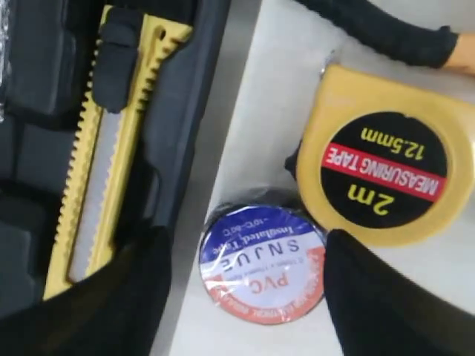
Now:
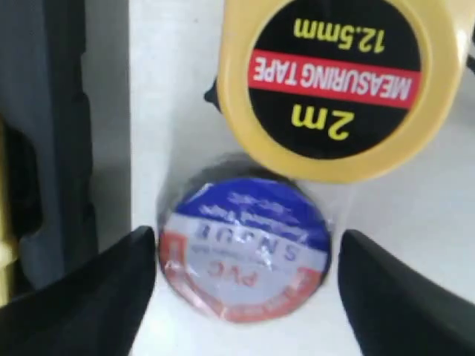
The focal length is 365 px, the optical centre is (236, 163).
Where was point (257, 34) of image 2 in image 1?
[335, 133]
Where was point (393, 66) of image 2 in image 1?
[427, 170]
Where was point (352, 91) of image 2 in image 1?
[395, 182]
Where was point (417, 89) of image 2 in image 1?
[442, 189]
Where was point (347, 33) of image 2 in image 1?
[398, 143]
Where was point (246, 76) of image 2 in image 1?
[321, 158]
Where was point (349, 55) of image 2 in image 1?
[397, 157]
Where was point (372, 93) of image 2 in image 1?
[410, 186]
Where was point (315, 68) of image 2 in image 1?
[371, 162]
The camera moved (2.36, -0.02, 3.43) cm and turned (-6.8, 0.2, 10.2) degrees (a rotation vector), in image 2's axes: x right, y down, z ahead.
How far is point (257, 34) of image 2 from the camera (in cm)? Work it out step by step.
In image 1: (335, 133)
Lens distortion: small
Corrected for the turn = (335, 133) rotated by (6.8, -0.2, -10.2) degrees = (325, 72)
Disparity in x = 325 - 257 = 68 px
Pixels from centre = 325 - 236 = 89 px
Depth = (focal length * move right - pixels from centre * move ahead) / disparity = (365 * 2.36 - 89 * 3.43) / 68 = (861.4 - 305.27) / 68 = 556.13 / 68 = 8.2 cm
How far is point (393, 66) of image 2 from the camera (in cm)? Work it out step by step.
In image 1: (427, 170)
Lens distortion: small
Corrected for the turn = (427, 170) rotated by (6.8, -0.2, -10.2) degrees = (422, 93)
Disparity in x = 422 - 393 = 29 px
Pixels from centre = 422 - 236 = 186 px
Depth = (focal length * move right - pixels from centre * move ahead) / disparity = (365 * 2.36 - 186 * 3.43) / 29 = (861.4 - 637.98) / 29 = 223.42 / 29 = 7.7 cm
